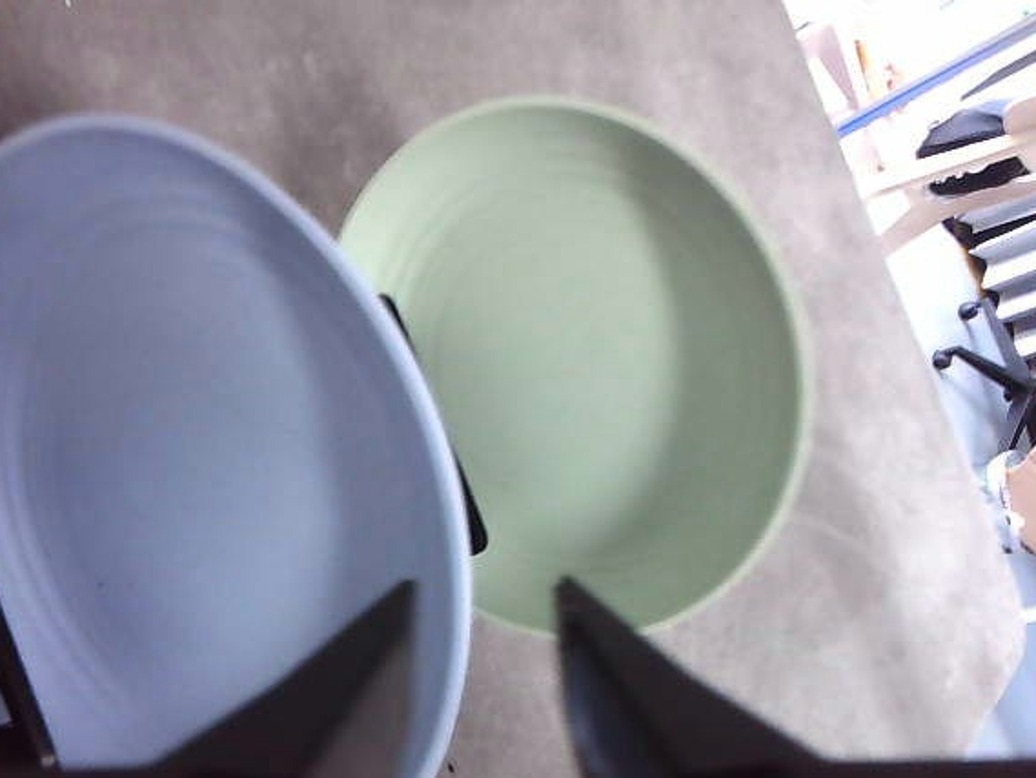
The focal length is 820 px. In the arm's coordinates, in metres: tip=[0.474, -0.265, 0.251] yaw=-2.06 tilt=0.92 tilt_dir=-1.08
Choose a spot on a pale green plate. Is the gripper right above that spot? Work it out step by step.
Pale green plate: pixel (605, 319)
Spot straight below the gripper: (206, 692)
Gap right in the image: about 0.117 m
Gap up in the image: about 0.131 m
Image right, in the arm's axes = (cos(yaw), sin(yaw)) = (cos(-2.06), sin(-2.06)) = (-0.470, -0.883)
Image up, in the arm's axes = (-sin(yaw), cos(yaw)) = (0.883, -0.470)
Move = gap right * image right + gap up * image up = 0.117 * (-0.470, -0.883) + 0.131 * (0.883, -0.470) = (0.061, -0.165) m
Goal = tip + move = (0.474, -0.265) + (0.061, -0.165) = (0.535, -0.430) m
Length of the move = sqrt(0.061^2 + (-0.165)^2) = 0.176 m
Lined up (within 0.02 m)? 0.176 >= 0.02, so no
